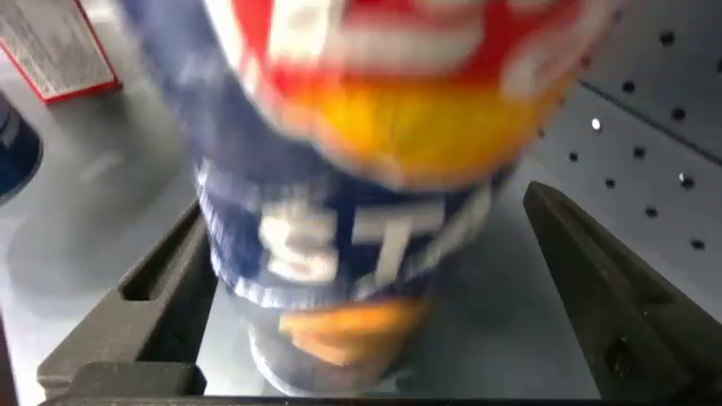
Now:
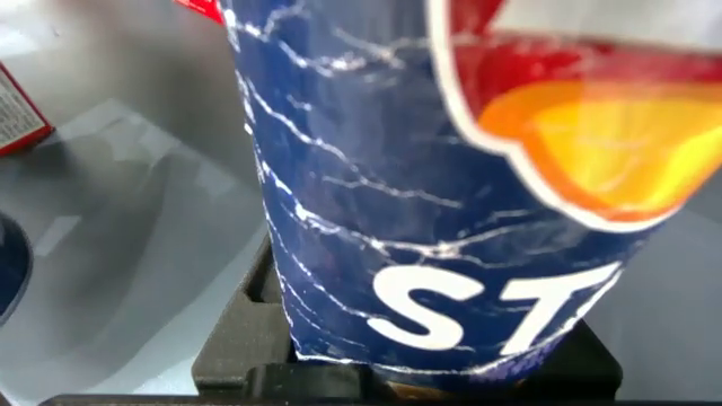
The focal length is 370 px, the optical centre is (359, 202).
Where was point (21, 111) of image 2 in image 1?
[98, 64]
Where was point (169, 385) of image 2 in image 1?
hidden
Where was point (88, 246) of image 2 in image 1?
[116, 182]
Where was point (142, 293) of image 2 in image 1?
[142, 230]
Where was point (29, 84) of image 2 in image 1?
[121, 45]
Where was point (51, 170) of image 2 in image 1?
[111, 116]
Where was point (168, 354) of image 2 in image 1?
hidden
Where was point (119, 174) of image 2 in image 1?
[159, 129]
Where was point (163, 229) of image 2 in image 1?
[176, 182]
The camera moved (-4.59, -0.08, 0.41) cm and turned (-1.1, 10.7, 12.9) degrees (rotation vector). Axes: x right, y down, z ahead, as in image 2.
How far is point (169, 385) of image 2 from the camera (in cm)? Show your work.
Match in image 1: hidden, so can't triangulate
Depth ≈ 15.0 cm
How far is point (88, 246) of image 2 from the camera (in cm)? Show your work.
Match in image 1: (116, 182)
Lens distortion: small
With the camera's turn undone = (116, 182) rotated by (1.1, -10.7, -12.9) degrees = (4, 243)
Disparity in x = 4 - 88 = -84 px
Pixels from centre = 4 - 359 = -355 px
Depth = (focal length · move right - pixels from centre · move ahead) / disparity = (370 · (-4.59) - (-355) · 0.41) / (-84) = (-1698.3 - (-145.55)) / (-84) = -1552.75 / (-84) = 18.5 cm
